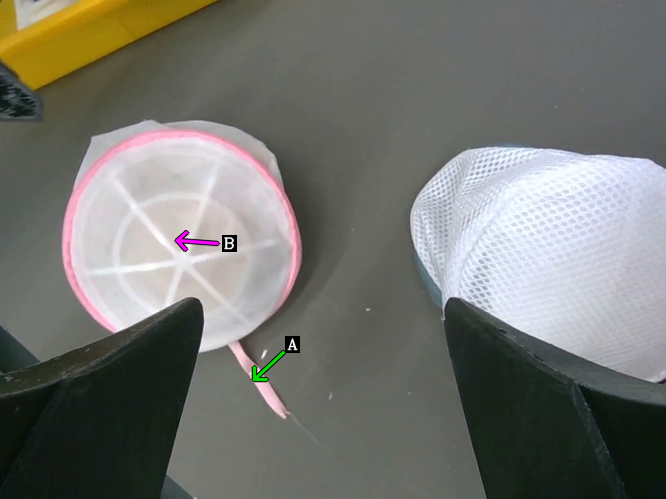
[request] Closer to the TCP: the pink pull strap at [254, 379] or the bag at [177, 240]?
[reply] the bag
